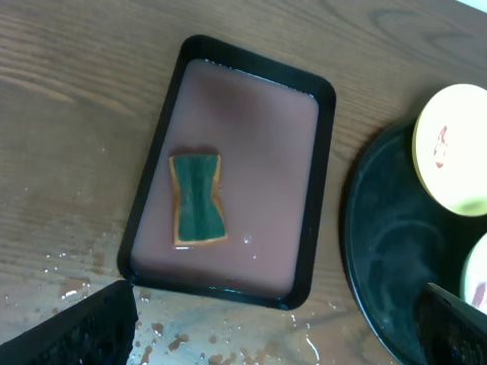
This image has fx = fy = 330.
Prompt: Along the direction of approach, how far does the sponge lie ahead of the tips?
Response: 219 mm

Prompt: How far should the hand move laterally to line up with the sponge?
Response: Left by 78 mm

